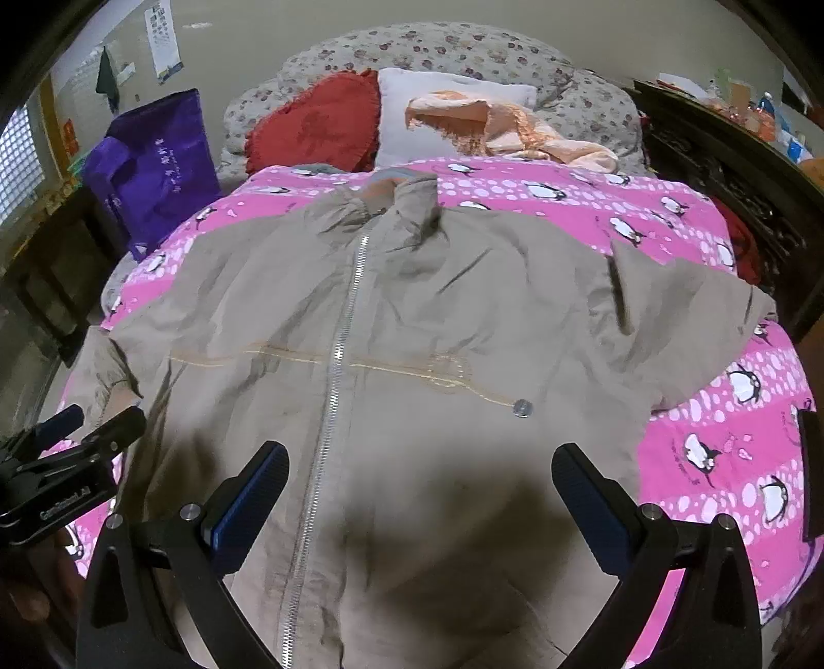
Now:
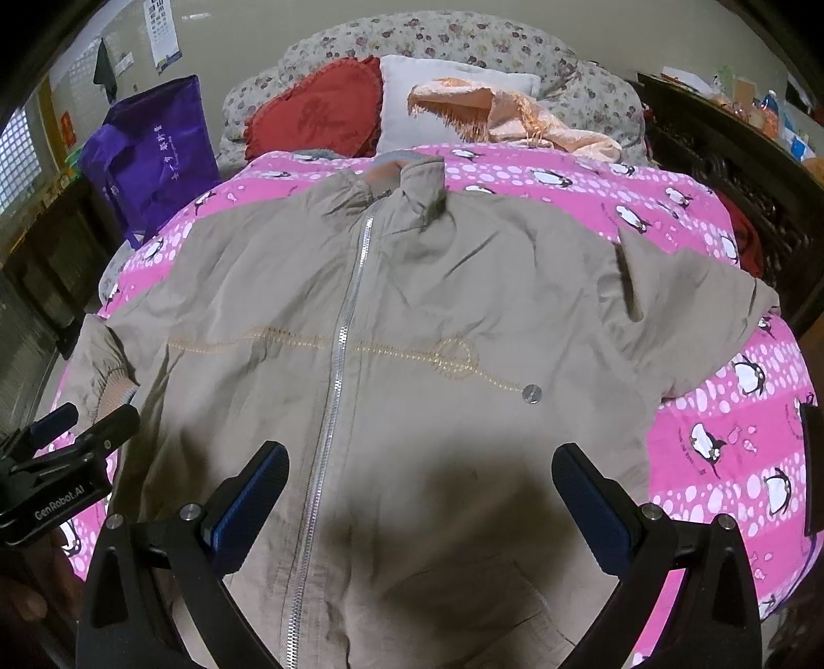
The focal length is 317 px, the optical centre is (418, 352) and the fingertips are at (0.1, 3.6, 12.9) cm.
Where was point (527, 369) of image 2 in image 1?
[518, 383]
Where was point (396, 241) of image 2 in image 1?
[390, 259]
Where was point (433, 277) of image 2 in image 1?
[427, 294]
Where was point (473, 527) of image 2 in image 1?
[465, 535]
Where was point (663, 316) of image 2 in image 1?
[656, 327]
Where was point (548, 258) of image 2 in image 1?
[540, 273]
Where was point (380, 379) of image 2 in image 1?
[375, 393]
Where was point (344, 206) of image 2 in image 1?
[340, 224]
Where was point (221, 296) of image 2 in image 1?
[222, 310]
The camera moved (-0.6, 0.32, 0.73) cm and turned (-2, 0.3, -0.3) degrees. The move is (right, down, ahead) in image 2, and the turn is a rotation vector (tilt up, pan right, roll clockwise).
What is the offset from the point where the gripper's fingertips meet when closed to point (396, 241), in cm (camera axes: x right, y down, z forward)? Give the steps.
In image 1: (390, 259)
Lens distortion: small
With the camera's turn undone = (390, 259) rotated by (2, -0.3, 0.3) degrees = (389, 247)
Parallax in x = 389 - 396 = -7 px, too small to triangulate
Estimated depth ≈ 25.3 cm
Right of the camera ≈ -1.8 cm
Down from the camera ≈ -9.3 cm
From the fingertips = (right, down, depth) - fingertips = (-1.8, -9.3, 25.3) - (0.1, 3.6, 12.9) = (-1.9, -12.9, 12.4) cm
Between the fingers? no
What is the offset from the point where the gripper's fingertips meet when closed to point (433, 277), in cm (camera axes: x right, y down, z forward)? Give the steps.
In image 1: (427, 294)
Lens distortion: small
With the camera's turn undone = (427, 294) rotated by (2, -0.3, 0.3) degrees = (426, 283)
Parallax in x = 426 - 433 = -7 px, too small to triangulate
Estimated depth ≈ 25.4 cm
Right of the camera = (x - centre x) × depth / focal length = (433 - 418) × 25.4 / 317 = 1.2 cm
Down from the camera = (y - centre y) × depth / focal length = (277 - 352) × 25.4 / 317 = -6.0 cm
From the fingertips = (right, down, depth) - fingertips = (1.2, -6.0, 25.4) - (0.1, 3.6, 12.9) = (1.1, -9.6, 12.5) cm
Between the fingers? no
